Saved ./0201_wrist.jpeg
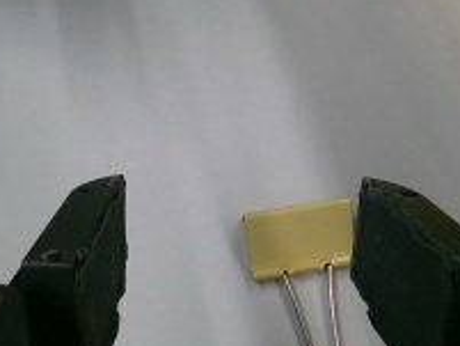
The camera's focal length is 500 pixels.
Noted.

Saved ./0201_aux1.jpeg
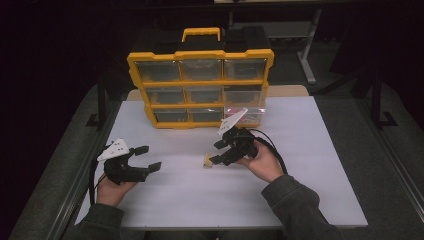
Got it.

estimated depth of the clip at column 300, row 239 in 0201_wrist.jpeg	19.5cm
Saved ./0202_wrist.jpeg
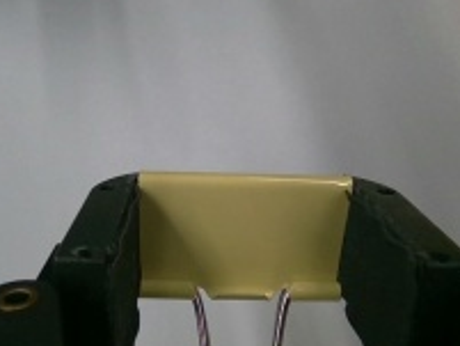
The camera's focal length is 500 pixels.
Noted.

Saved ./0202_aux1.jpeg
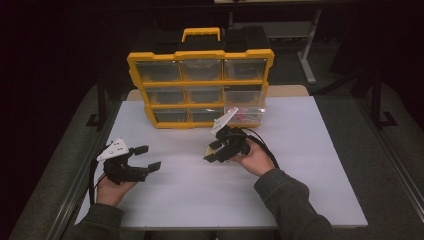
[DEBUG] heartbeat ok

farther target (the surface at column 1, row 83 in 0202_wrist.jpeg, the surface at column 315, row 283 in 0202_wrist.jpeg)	The surface at column 1, row 83 in 0202_wrist.jpeg
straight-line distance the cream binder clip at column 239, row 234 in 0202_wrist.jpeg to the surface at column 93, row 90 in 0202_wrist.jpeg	15.6cm
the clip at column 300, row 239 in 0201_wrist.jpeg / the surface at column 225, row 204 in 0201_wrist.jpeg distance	3.8cm
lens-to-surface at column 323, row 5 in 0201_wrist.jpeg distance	26.6cm
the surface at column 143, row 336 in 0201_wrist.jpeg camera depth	19.0cm
